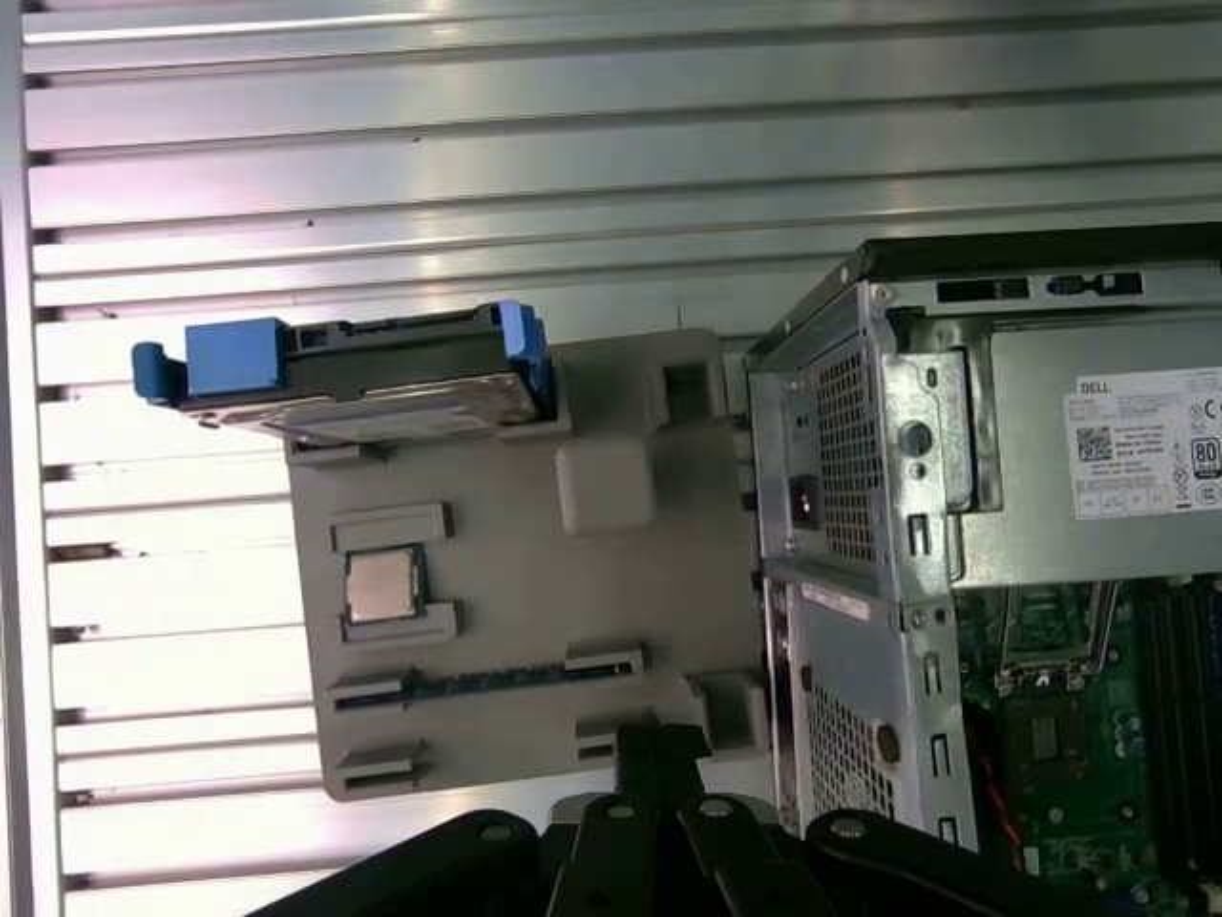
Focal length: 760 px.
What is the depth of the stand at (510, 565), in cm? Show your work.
Actual size ≈ 22.2 cm
Endpoints: (302, 590), (755, 536)
Size in pixels = √((755 − 302)² + (590 − 536)²) = 456 px
Distance = focal length × actual size / size in pixels = 760 × 22.2 / 456 = 37.0 cm
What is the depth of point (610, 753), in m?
0.36
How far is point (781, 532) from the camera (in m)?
0.36
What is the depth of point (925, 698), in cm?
20.6
